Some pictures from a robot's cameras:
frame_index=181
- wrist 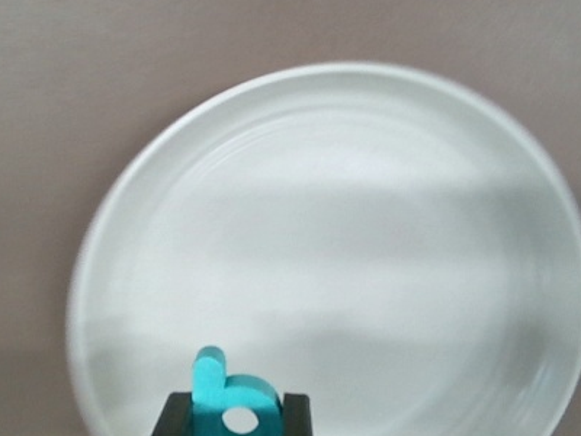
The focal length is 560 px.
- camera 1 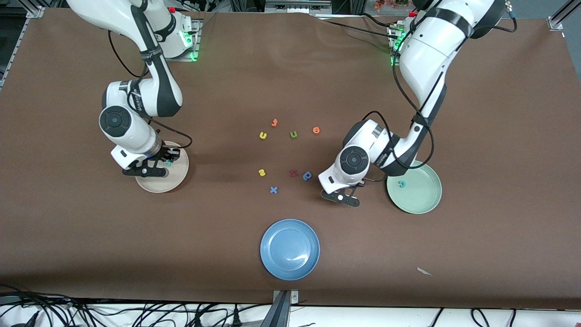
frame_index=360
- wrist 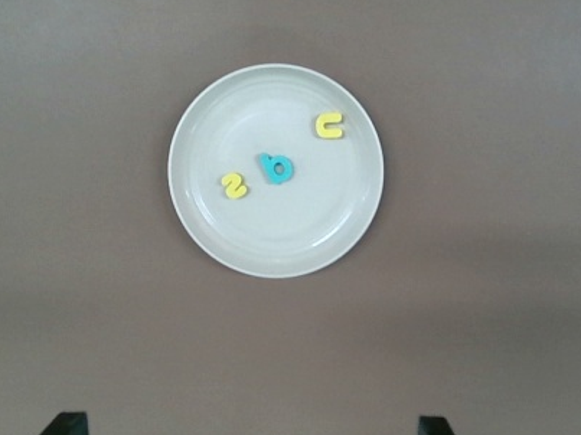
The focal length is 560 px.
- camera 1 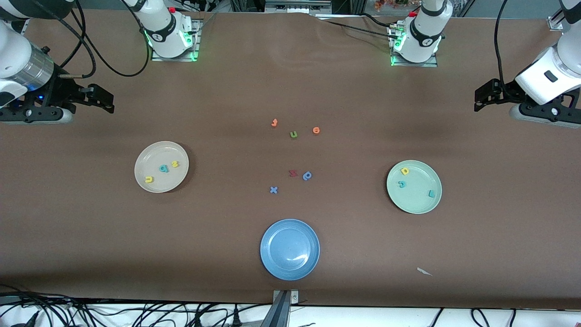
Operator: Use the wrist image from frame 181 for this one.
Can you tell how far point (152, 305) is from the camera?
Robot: Point (152, 305) appears at a camera distance of 218 mm.
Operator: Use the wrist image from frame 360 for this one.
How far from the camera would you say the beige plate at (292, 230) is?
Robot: The beige plate at (292, 230) appears at a camera distance of 545 mm.
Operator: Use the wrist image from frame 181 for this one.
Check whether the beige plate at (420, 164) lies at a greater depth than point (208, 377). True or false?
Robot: True.
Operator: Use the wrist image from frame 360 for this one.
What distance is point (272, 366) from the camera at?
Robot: The photo places point (272, 366) at a depth of 580 mm.
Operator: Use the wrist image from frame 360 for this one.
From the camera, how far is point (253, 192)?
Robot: Point (253, 192) lies at roughly 537 mm from the camera.
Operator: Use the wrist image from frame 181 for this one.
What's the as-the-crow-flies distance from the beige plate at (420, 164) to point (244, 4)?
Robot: The estimated distance from point (244, 4) to the beige plate at (420, 164) is 90 mm.
